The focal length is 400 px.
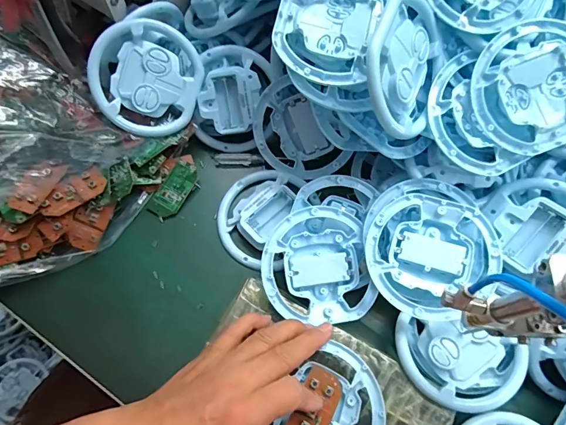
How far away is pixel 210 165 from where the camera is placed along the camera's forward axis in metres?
0.42

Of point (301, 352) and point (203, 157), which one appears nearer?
point (301, 352)

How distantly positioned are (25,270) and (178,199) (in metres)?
0.15

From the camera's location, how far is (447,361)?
32.2cm

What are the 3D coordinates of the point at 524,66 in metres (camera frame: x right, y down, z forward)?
(0.190, -0.115, 0.313)

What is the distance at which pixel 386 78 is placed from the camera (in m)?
0.29

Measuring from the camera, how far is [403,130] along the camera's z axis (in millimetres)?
299

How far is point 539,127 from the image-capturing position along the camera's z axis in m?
0.31

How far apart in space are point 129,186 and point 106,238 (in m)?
0.06

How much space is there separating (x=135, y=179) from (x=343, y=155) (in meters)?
0.21

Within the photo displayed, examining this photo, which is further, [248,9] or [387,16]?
[248,9]

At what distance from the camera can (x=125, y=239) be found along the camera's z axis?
0.39 metres

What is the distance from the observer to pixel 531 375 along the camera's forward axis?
334mm

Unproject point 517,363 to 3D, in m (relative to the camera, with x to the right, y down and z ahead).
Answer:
(0.191, 0.123, 0.324)

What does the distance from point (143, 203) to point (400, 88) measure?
0.27 metres

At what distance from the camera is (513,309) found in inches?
8.33

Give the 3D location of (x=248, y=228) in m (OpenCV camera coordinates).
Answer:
(-0.033, 0.016, 0.383)

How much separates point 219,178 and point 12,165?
18.5 centimetres

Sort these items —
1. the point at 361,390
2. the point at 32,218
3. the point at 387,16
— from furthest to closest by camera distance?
the point at 32,218
the point at 361,390
the point at 387,16

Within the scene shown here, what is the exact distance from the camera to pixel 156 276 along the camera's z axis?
14.79 inches

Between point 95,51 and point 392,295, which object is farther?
point 95,51

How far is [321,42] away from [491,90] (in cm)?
14.2

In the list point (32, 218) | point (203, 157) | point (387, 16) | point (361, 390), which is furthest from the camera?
point (203, 157)
